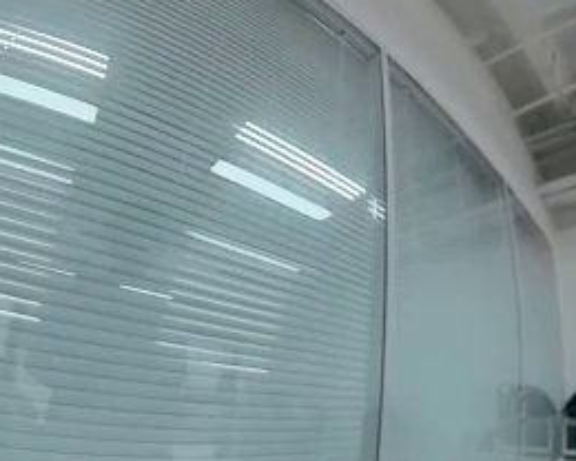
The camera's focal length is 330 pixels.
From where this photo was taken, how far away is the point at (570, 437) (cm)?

176 centimetres

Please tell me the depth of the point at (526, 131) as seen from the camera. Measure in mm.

2784 millimetres

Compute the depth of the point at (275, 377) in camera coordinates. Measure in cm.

63 centimetres

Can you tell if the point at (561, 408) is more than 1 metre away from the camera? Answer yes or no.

yes

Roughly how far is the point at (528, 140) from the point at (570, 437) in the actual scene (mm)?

2559 millimetres

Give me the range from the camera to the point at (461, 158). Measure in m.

1.58 metres

